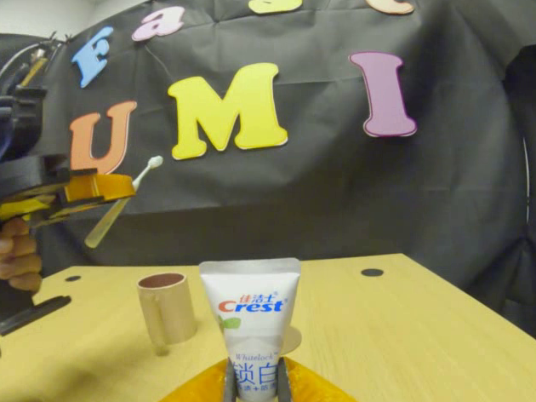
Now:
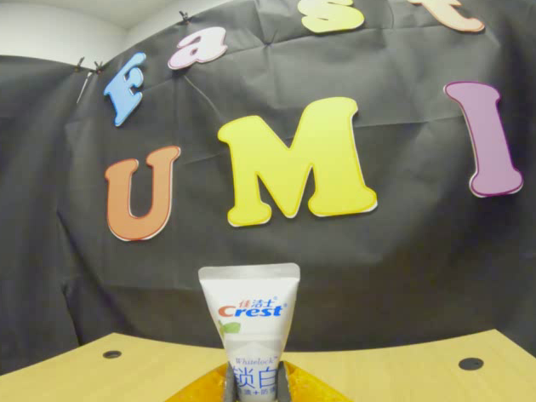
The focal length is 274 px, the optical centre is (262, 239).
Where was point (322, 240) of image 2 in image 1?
[246, 168]
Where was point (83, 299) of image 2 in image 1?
[47, 240]
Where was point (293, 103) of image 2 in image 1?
[230, 67]
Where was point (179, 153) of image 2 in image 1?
[135, 106]
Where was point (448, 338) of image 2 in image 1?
[358, 256]
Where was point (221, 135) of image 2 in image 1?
[170, 92]
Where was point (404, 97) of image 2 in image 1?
[319, 63]
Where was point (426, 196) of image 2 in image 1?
[327, 134]
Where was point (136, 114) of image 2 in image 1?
[100, 77]
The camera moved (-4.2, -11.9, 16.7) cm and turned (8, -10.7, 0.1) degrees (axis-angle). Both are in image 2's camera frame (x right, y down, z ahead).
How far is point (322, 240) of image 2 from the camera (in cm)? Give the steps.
Match in image 1: (246, 168)
Lens distortion: too large to triangulate
Estimated depth: about 57.0 cm
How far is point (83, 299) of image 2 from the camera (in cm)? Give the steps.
Match in image 1: (47, 240)
Lens distortion: too large to triangulate
Estimated depth: about 85.2 cm
